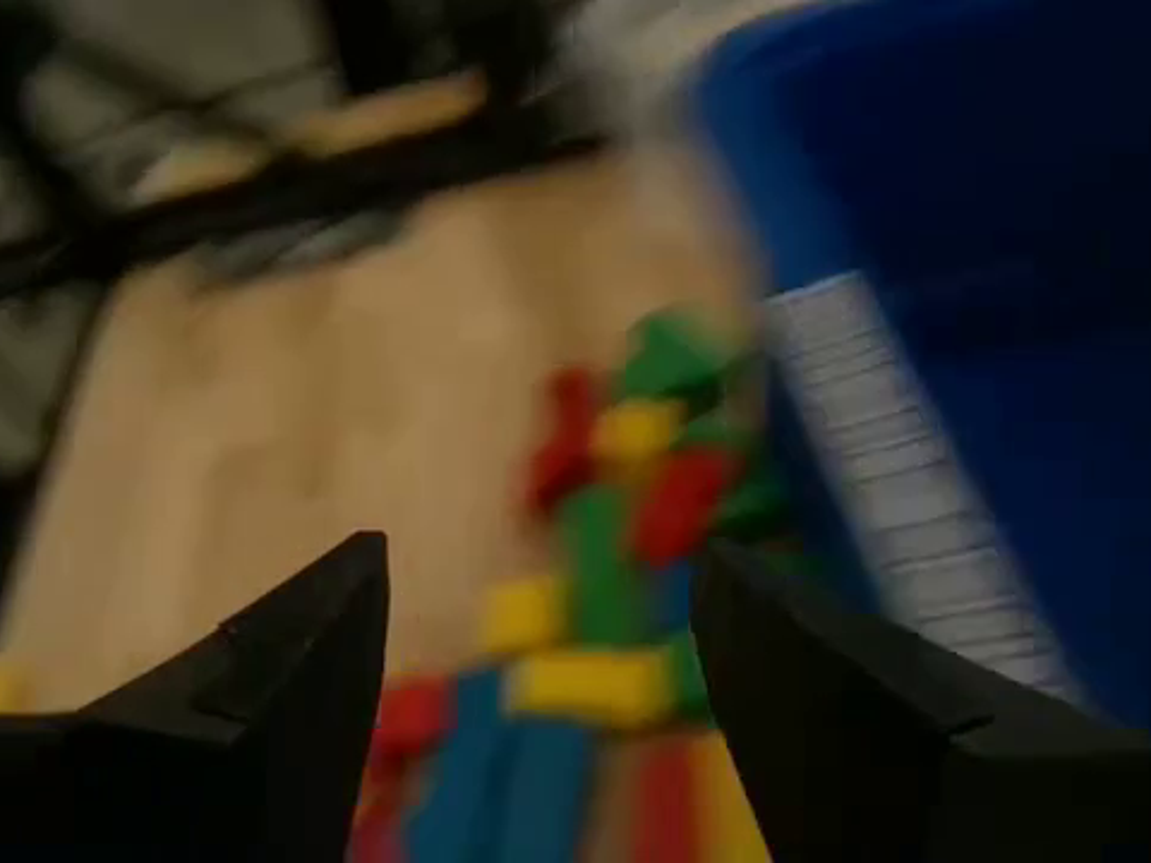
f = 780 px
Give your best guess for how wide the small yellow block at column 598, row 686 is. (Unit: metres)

0.029m

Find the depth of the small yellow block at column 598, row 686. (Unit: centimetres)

32.7cm

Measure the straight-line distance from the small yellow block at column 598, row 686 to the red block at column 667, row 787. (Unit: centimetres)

4.6cm

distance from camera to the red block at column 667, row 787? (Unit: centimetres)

30.3cm

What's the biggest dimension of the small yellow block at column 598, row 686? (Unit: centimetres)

6.8cm

